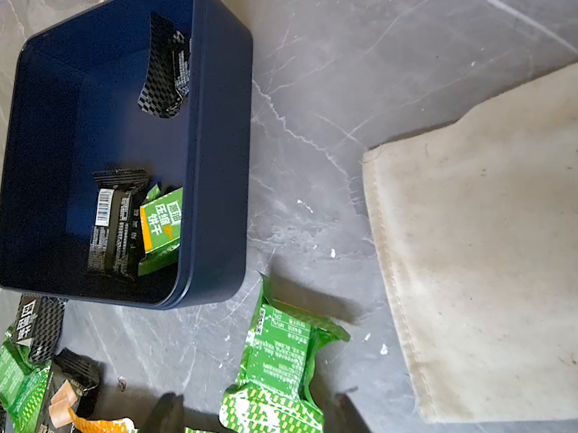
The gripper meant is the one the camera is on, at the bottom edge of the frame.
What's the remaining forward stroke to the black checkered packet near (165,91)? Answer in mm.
206 mm
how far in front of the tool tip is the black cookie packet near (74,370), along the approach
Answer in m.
0.147 m
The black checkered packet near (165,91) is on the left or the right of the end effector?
left
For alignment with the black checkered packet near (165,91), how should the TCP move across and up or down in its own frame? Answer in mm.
58 mm left; 30 mm up
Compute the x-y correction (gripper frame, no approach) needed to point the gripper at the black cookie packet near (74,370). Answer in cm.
13.5 cm left; 15.9 cm down
